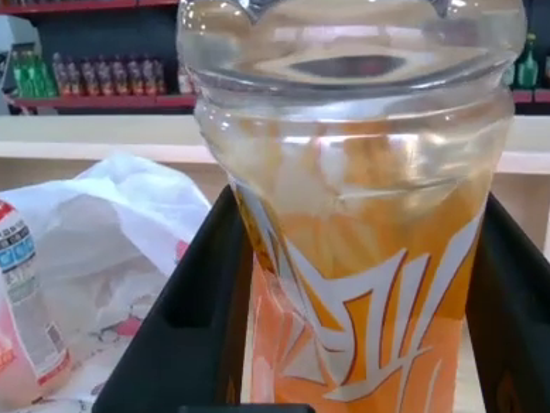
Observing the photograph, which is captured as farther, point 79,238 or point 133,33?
point 133,33

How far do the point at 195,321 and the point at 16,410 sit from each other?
1.347 ft

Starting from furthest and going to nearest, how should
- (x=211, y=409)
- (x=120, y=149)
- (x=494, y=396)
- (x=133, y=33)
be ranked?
1. (x=133, y=33)
2. (x=120, y=149)
3. (x=494, y=396)
4. (x=211, y=409)

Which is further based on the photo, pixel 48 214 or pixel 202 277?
pixel 48 214

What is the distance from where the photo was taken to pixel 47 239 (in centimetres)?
42.8

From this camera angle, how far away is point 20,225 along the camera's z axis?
38.5cm

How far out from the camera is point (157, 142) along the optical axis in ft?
1.672

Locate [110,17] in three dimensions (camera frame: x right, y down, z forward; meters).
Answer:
(-0.688, -0.799, 2.029)

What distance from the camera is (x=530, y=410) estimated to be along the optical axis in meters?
0.069

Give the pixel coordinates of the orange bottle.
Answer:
(357, 234)

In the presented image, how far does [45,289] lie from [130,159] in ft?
0.450

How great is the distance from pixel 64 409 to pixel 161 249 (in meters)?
0.157

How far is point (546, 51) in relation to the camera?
1.569 meters

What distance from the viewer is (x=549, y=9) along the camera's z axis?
63.13 inches

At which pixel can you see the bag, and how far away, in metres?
(81,304), 0.488 metres

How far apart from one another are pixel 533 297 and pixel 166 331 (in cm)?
6.8

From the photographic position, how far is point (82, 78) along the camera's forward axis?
201.0cm

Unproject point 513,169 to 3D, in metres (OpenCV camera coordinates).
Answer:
(0.207, -0.032, 0.385)

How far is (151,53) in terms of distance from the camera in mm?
2069
